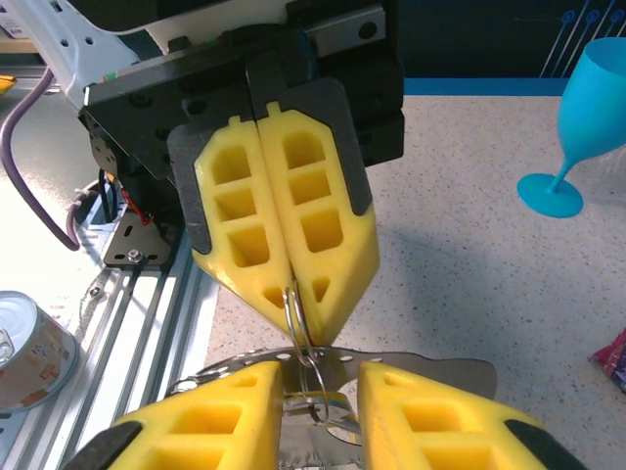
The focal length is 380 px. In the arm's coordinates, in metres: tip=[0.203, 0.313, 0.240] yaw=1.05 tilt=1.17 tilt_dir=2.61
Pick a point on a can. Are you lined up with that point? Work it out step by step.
Can: at (27, 354)
Where the gripper would land if it went straight down: (319, 389)
Offset right in the picture ~ -0.209 m
Offset up in the picture ~ 0.082 m
Picture right, in the arm's axes = (cos(yaw), sin(yaw)) = (cos(1.05), sin(1.05)) = (0.498, 0.867)
Picture up, in the arm's axes = (-sin(yaw), cos(yaw)) = (-0.867, 0.498)
Move = offset right * picture right + offset up * picture up = -0.209 * (0.498, 0.867) + 0.082 * (-0.867, 0.498) = (-0.175, -0.140) m
Target = tip + move = (0.203, 0.313) + (-0.175, -0.140) = (0.028, 0.173) m
Length of the move = sqrt((-0.175)**2 + (-0.140)**2) = 0.224 m
Lined up (within 0.02 m)? 0.224 >= 0.02, so no
